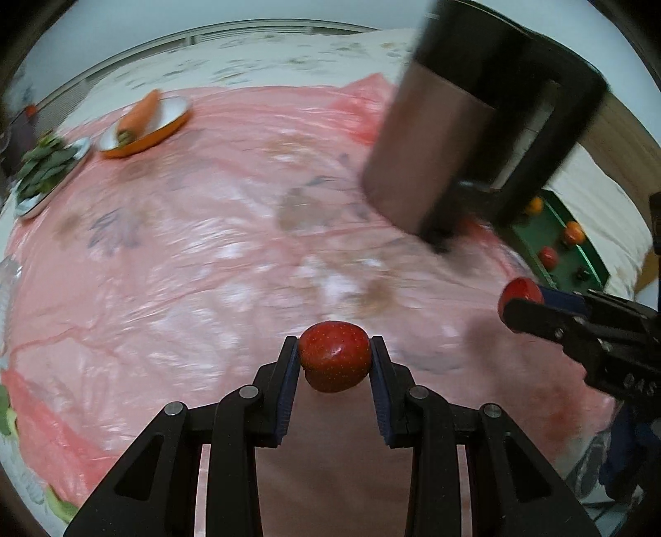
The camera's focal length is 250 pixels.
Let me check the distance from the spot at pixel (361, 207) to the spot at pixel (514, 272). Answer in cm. Somewhere around 19.0 cm.
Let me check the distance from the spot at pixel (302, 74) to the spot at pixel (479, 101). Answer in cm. Somewhere around 49.0 cm.
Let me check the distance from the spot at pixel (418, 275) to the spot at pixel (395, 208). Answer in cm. Somewhere around 7.8 cm.
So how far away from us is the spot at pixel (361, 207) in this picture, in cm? About 25.0 cm.
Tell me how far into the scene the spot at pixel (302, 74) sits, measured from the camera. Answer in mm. 435 mm, roughly.
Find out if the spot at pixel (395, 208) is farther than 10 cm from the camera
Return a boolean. true
